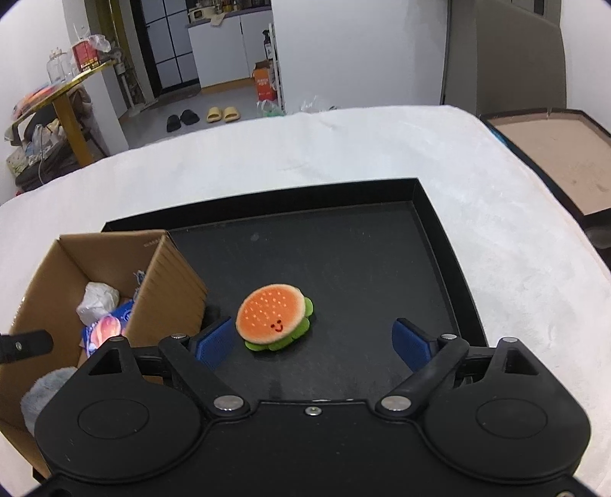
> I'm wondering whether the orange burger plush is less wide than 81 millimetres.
yes
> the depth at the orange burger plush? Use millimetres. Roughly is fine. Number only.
210
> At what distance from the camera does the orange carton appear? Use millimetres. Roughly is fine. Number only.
1773
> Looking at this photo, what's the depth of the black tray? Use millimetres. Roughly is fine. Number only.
282
